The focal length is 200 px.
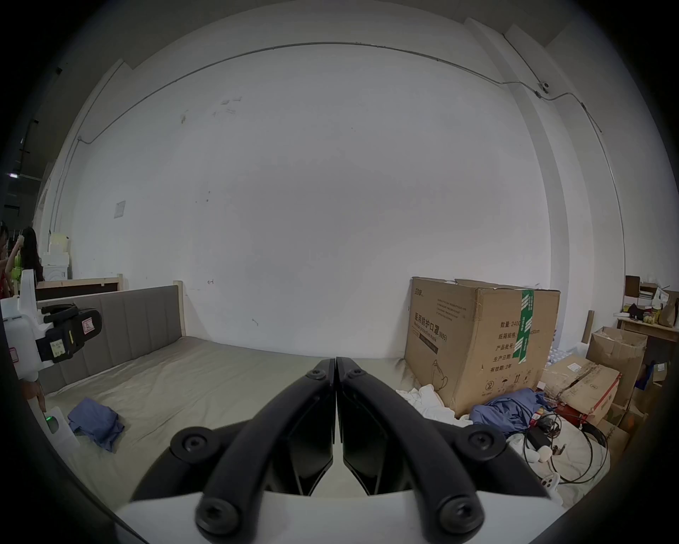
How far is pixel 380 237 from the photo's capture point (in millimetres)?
1108

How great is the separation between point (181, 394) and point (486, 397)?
1.15 meters

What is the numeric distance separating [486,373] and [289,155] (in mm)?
1469

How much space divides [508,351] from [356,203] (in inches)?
40.46

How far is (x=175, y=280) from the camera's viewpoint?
1.12 m

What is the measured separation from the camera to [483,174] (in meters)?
1.08

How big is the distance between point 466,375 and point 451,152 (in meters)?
1.33

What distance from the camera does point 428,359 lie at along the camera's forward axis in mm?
787

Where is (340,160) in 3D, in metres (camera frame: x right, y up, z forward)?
(0.007, 0.673, 1.096)

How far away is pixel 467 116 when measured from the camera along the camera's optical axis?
105.7cm

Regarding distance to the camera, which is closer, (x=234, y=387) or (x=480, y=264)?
(x=234, y=387)

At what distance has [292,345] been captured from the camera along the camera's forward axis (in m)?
1.12

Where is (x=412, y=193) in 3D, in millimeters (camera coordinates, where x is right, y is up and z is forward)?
(436, 470, 1095)

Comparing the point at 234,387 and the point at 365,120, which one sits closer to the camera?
the point at 234,387

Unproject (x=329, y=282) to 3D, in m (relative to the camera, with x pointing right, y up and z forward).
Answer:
(-0.059, -0.052, 1.117)

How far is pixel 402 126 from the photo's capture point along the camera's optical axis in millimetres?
1080

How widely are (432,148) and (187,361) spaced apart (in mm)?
1921

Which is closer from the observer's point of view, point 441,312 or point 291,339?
point 441,312

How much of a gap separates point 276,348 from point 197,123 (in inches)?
74.23

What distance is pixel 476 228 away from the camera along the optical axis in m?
1.09

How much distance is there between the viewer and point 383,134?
1086 millimetres
